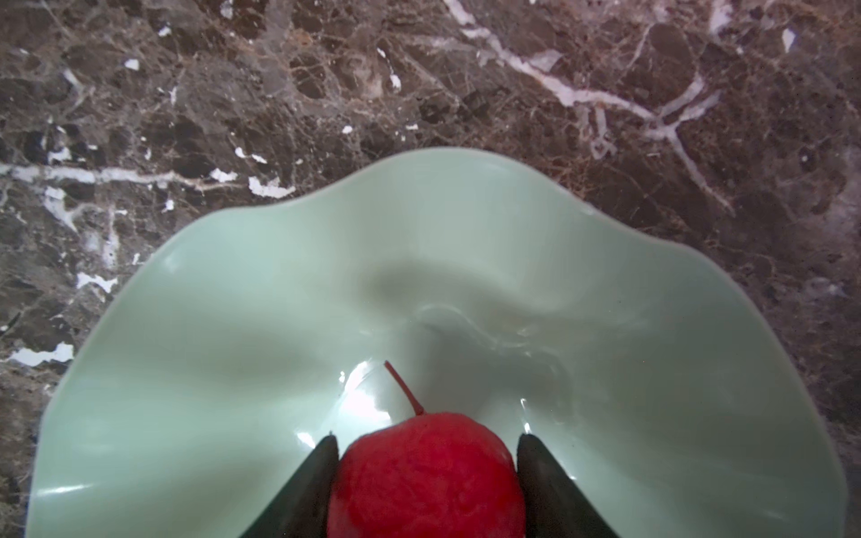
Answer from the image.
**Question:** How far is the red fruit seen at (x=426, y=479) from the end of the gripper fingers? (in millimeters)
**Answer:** 27 mm

